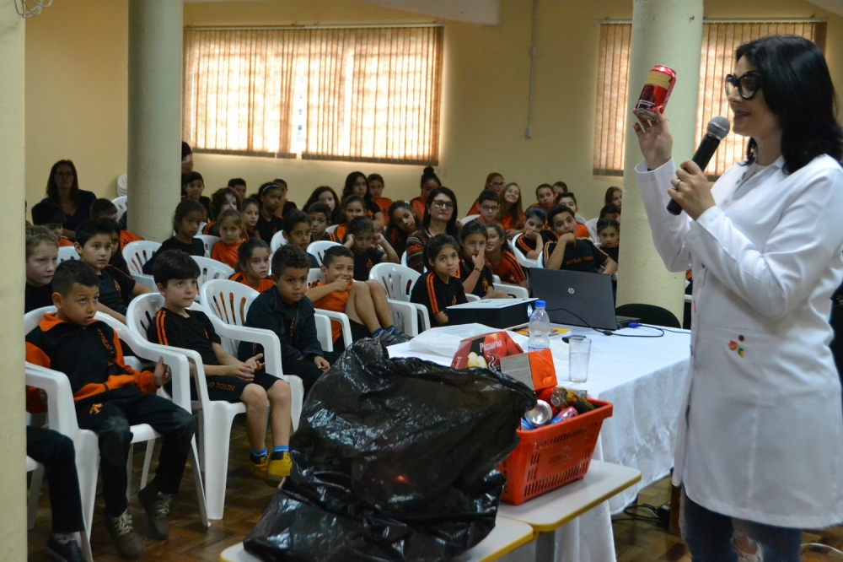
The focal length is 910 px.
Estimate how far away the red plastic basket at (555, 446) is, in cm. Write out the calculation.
Edge pixels: (500, 464), (611, 415)
Physical size ≈ 25.9 cm
Size in pixels = √((611 − 500)² + (464 − 415)²) = 121 px
Depth = focal length × physical size ÷ size in pixels = 910 × 25.9 ÷ 121 = 194.8 cm
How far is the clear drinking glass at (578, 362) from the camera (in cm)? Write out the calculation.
Edge pixels: (580, 336), (575, 382)
Physical size ≈ 14.4 cm
Size in pixels = √((580 − 575)² + (382 − 336)²) = 46 px
Depth = focal length × physical size ÷ size in pixels = 910 × 14.4 ÷ 46 = 284.9 cm
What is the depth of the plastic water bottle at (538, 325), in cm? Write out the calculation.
Edge pixels: (539, 299), (539, 349)
Physical size ≈ 19.0 cm
Size in pixels = 349 − 299 = 50 px
Depth = focal length × physical size ÷ size in pixels = 910 × 19.0 ÷ 50 = 345.8 cm
